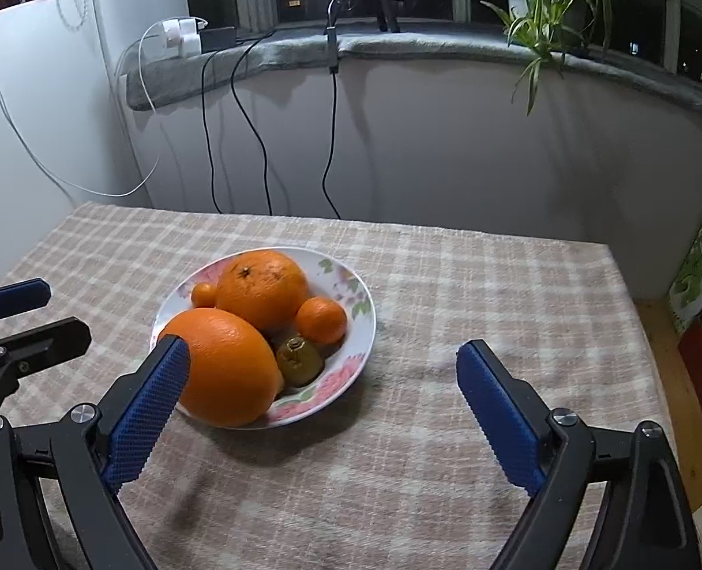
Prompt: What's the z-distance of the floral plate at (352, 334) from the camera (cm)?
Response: Around 26.2 centimetres.

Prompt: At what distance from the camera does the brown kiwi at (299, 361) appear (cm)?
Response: Somewhere near 24.0 centimetres.

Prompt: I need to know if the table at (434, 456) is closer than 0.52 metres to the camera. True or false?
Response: True.

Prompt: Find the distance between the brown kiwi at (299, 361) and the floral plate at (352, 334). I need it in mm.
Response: About 45 millimetres.

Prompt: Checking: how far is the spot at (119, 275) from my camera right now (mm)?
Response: Its depth is about 354 millimetres.

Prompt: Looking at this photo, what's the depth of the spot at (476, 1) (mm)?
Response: Around 823 millimetres.

